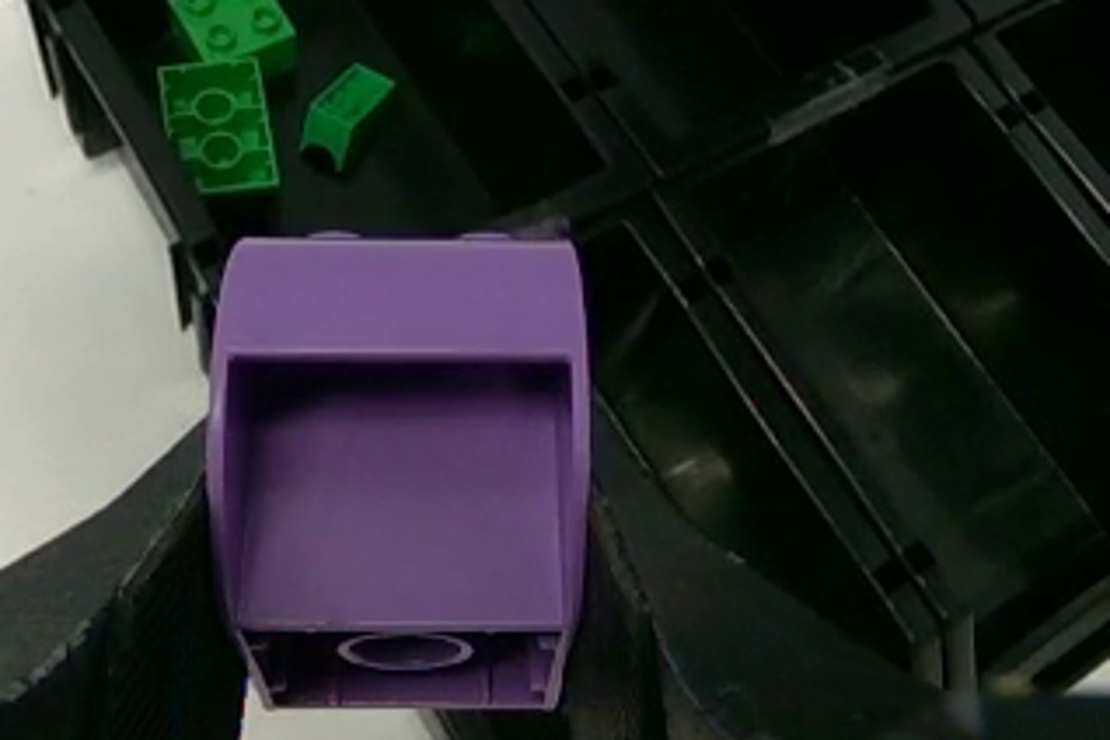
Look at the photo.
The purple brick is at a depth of 5 in.
